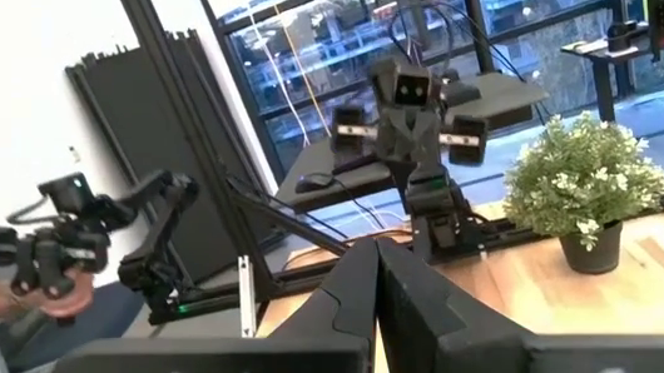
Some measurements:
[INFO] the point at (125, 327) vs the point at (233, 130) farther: the point at (233, 130)
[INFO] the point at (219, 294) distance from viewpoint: 2.8 ft
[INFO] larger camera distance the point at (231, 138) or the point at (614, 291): the point at (231, 138)
